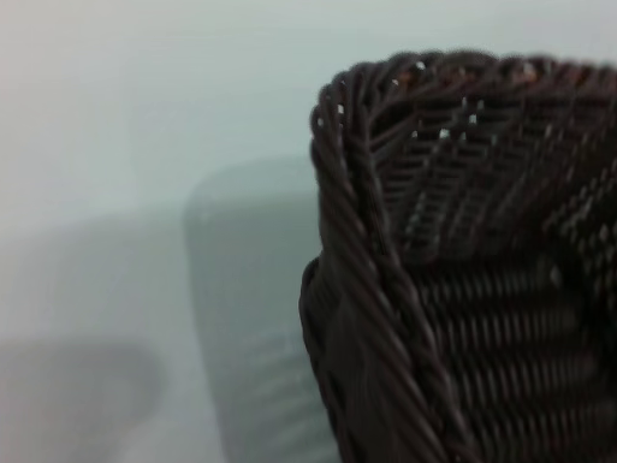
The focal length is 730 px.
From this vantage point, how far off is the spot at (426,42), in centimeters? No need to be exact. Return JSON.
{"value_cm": 43}
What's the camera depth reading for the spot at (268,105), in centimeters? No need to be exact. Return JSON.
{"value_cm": 39}
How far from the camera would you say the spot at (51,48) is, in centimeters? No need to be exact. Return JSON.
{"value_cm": 38}
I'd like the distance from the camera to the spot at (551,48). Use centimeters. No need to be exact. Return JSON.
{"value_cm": 45}
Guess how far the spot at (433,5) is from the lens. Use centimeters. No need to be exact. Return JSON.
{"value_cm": 45}
